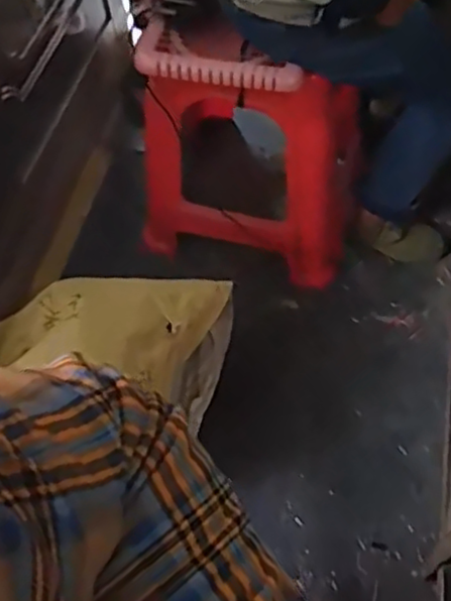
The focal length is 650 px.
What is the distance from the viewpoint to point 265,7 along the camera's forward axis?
2.695 feet

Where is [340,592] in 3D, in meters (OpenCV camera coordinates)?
(0.175, 0.439, 0.990)

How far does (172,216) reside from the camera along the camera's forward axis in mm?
1217

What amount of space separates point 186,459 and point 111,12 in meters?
1.49

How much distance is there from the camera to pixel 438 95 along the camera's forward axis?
951 millimetres

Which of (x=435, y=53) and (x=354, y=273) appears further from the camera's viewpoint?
(x=354, y=273)

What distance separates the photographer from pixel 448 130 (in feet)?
3.39

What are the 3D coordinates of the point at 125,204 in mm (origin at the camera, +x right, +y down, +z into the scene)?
(-213, -211, 1450)

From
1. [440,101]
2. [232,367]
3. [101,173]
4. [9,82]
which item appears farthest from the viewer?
[101,173]

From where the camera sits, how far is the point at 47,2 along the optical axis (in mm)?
1266

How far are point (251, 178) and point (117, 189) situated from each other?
30.3 centimetres

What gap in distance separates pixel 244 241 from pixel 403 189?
317 mm

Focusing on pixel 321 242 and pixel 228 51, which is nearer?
pixel 228 51

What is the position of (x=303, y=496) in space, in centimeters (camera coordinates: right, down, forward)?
(12.9, 31.9, 107.1)

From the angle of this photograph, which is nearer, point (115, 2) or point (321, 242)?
point (321, 242)

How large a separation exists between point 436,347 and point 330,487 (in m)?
0.37

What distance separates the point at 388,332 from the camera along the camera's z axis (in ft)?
4.12

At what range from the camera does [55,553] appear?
0.724ft

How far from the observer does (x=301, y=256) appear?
1.19m

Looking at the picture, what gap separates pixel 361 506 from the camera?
106.6cm

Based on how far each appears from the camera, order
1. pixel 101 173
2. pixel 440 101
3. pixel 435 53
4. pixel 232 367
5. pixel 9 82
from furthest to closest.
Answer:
1. pixel 101 173
2. pixel 9 82
3. pixel 232 367
4. pixel 440 101
5. pixel 435 53

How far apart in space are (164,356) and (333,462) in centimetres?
37.2

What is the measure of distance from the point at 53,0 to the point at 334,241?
72.9 centimetres
